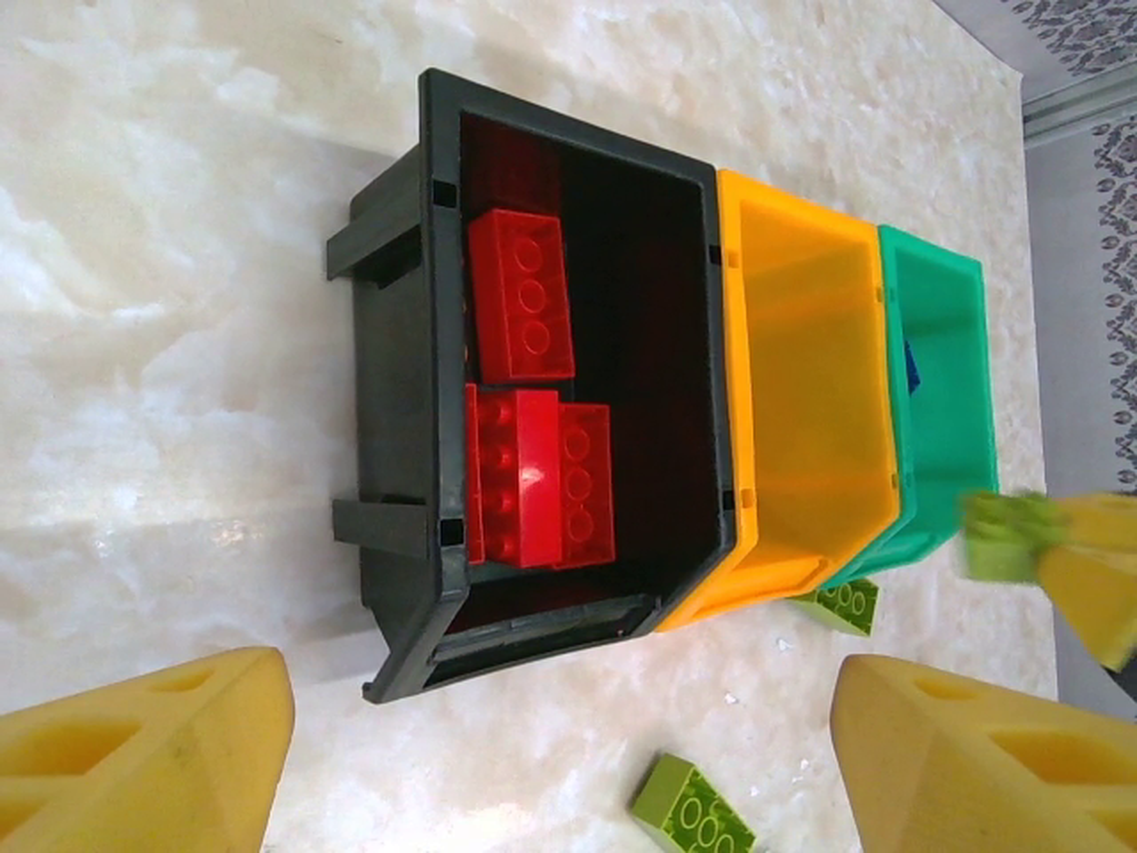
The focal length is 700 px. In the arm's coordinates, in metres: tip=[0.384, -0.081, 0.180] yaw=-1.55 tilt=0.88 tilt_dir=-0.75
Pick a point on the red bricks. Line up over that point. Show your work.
Red bricks: pixel (542, 480)
Spot straight below the gripper: (228, 591)
Gap right in the picture ≈ 0.095 m
Gap up in the picture ≈ 0.038 m
Picture right, in the arm's axes = (cos(yaw), sin(yaw)) = (cos(-1.55), sin(-1.55)) = (0.021, -1.000)
Picture up, in the arm's axes = (-sin(yaw), cos(yaw)) = (1.000, 0.021)
Move = gap right × picture right + gap up × picture up = 0.095 × (0.021, -1.000) + 0.038 × (1.000, 0.021) = (0.040, -0.094) m
Target = tip + move = (0.384, -0.081) + (0.040, -0.094) = (0.424, -0.175) m
Distance to move = √(0.040² + (-0.094)²) = 0.102 m
Lined up to begin with (within 0.02 m)? 0.102 ≥ 0.02, so no
